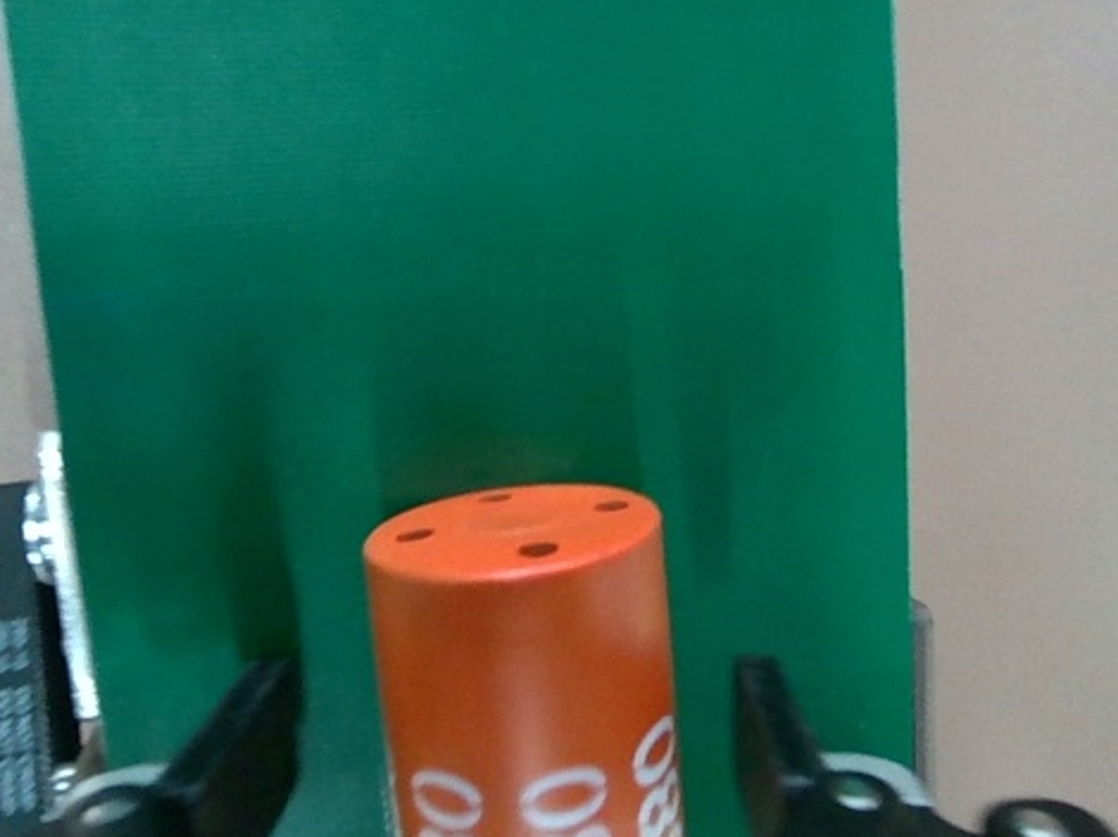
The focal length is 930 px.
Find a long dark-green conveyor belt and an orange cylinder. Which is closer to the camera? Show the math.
Long dark-green conveyor belt: pixel (460, 120), depth ≈ 15.4 cm
Orange cylinder: pixel (517, 602), depth ≈ 11.4 cm
Compare the depths: 11.4 < 15.4
Answer: orange cylinder
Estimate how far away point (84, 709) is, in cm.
15.1
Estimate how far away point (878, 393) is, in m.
0.178
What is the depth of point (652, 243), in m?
0.164
